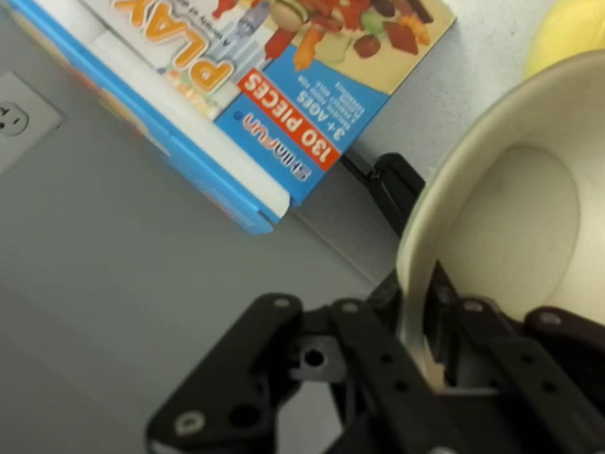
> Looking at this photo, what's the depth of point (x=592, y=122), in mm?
Around 159 millimetres
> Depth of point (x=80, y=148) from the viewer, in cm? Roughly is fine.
Around 74 centimetres
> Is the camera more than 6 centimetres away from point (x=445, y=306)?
Yes
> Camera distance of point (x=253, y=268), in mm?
Around 783 millimetres
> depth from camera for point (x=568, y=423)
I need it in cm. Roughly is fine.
Around 7 centimetres
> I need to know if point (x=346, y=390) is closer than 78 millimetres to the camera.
No
